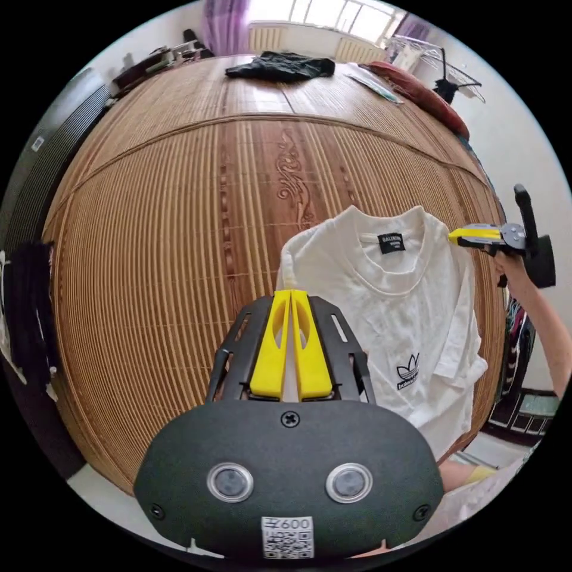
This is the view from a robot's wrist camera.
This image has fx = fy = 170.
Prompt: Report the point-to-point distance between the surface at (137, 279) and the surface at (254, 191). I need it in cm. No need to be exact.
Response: about 21 cm

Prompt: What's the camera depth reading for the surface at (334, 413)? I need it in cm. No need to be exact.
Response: about 5 cm

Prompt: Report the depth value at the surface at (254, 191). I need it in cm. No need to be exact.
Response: about 21 cm

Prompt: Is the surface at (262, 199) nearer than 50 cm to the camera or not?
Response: yes

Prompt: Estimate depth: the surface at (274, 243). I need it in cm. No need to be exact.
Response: about 21 cm

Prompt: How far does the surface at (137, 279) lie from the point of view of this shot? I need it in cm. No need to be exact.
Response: about 18 cm

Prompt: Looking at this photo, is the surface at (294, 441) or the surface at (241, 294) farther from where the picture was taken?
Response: the surface at (241, 294)

